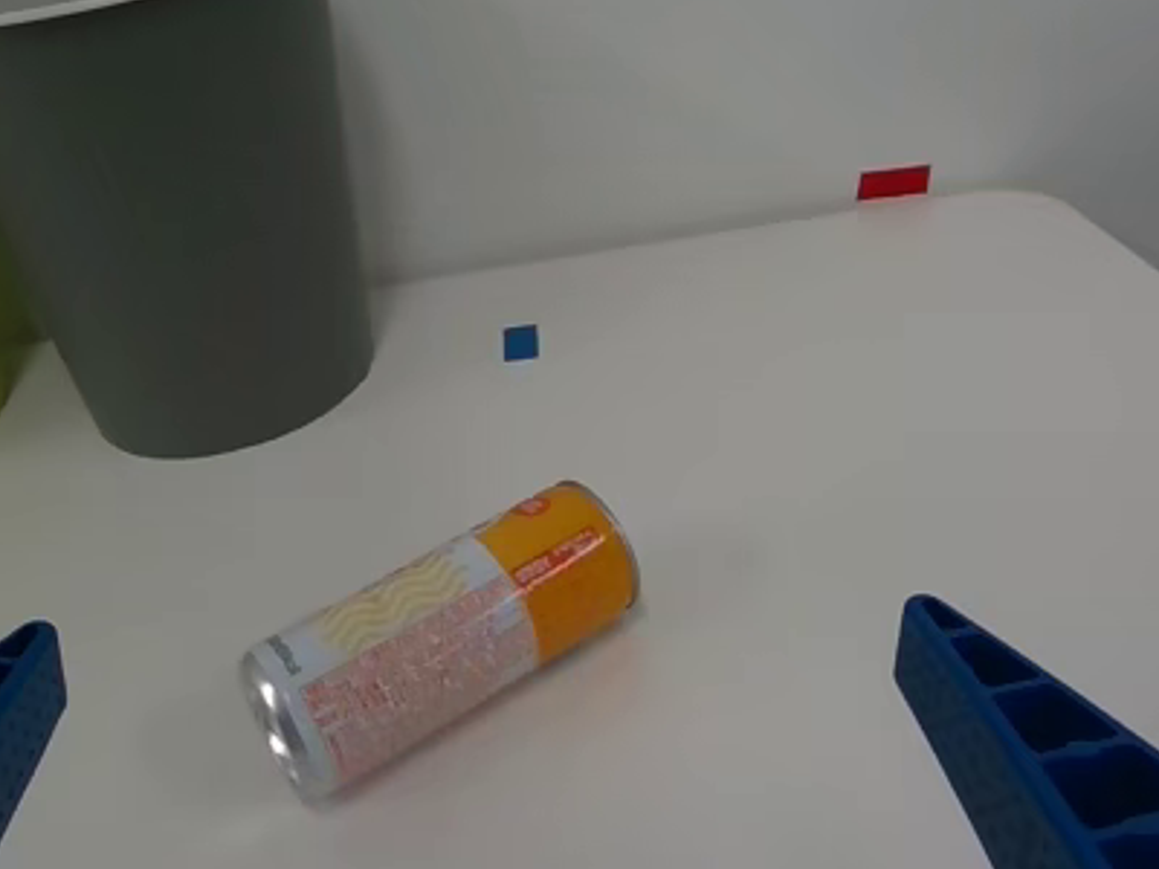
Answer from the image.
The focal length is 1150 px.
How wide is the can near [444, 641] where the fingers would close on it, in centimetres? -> Approx. 5.4 centimetres
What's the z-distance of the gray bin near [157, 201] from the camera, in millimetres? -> Approx. 499 millimetres
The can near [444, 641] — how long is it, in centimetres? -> Approx. 13.5 centimetres
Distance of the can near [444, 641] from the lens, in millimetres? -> Approx. 365 millimetres
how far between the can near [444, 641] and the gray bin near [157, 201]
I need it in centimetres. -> Approx. 24.3 centimetres
